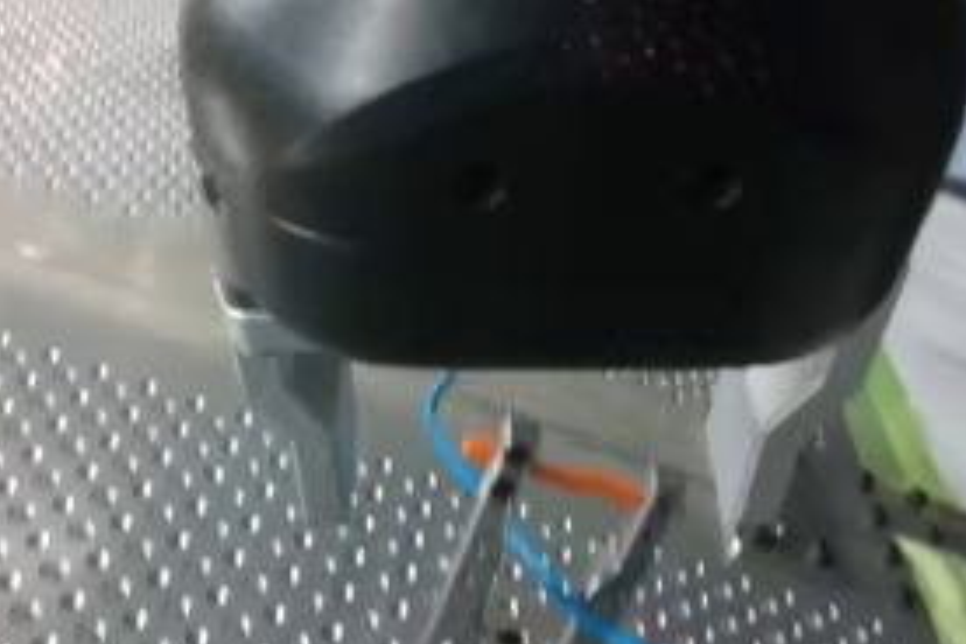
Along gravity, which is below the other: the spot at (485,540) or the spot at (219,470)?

the spot at (219,470)

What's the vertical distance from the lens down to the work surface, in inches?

10.1 inches

